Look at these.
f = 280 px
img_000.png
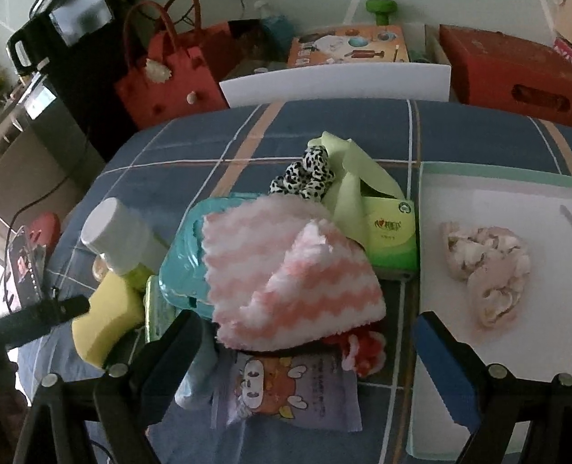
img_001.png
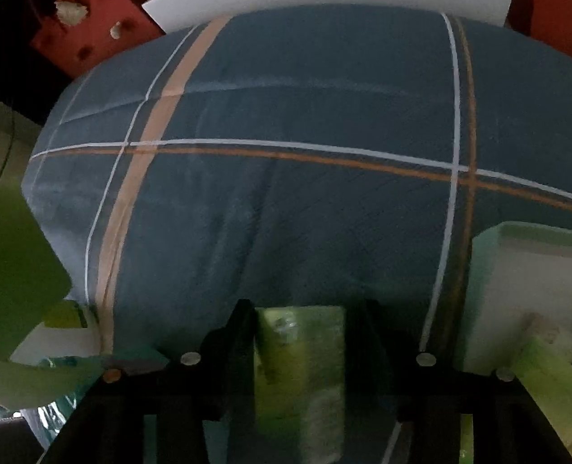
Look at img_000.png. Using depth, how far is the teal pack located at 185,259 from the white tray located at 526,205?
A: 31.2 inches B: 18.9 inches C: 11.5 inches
C
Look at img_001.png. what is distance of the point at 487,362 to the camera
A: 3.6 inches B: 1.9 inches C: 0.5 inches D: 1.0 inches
A
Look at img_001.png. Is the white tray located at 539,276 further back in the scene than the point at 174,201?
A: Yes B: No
B
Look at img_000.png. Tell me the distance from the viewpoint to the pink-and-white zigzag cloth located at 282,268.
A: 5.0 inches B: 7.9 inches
A
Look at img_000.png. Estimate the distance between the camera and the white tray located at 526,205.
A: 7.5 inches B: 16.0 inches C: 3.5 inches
A
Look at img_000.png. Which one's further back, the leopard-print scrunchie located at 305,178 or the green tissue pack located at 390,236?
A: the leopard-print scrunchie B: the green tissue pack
A
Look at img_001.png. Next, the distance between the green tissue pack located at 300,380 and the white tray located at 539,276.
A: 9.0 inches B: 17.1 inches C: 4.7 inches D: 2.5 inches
C
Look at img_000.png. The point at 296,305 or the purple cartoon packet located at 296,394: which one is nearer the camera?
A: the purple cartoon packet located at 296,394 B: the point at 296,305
B
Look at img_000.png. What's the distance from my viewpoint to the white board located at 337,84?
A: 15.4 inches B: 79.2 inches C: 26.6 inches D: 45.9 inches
A
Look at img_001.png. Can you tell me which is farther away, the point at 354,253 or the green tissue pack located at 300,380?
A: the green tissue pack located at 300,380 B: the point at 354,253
B
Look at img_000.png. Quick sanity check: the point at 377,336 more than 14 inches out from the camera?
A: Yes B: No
B
